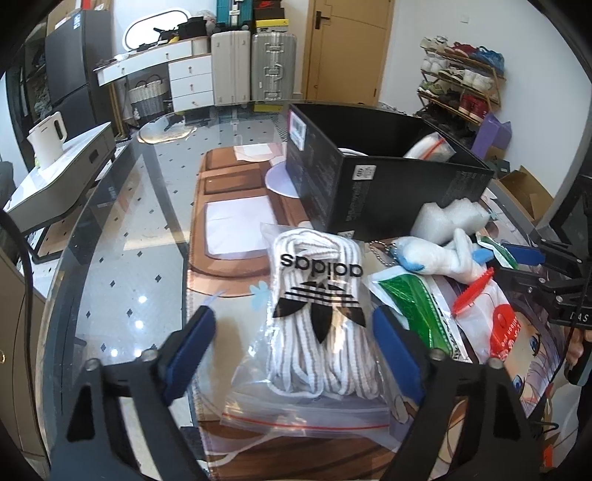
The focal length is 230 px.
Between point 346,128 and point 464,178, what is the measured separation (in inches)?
5.02

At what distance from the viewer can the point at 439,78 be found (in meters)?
1.06

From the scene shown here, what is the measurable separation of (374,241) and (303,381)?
0.12m

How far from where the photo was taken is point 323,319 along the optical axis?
0.10 metres

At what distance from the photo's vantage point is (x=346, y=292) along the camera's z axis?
11.3cm

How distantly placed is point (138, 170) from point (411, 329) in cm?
34.7

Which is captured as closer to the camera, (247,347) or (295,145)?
(247,347)

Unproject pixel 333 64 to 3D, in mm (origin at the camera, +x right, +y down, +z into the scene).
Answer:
(394, -1881, 1774)

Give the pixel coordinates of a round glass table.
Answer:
(122, 229)

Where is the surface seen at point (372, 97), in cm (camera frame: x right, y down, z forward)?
(90.4, -174.1, 215.1)

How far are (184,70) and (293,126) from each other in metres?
1.81

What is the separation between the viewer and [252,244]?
0.16 meters

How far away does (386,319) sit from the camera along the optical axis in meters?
0.09

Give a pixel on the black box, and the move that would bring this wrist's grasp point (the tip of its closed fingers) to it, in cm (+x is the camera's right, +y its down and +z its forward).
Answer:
(370, 177), offset (4.4, -7.4, -0.8)

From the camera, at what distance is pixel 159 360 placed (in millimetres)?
63

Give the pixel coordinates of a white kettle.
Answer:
(48, 136)

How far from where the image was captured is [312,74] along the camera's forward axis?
1.85m

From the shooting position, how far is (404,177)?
129 millimetres

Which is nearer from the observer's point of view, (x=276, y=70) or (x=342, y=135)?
(x=342, y=135)

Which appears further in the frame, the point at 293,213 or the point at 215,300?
the point at 293,213
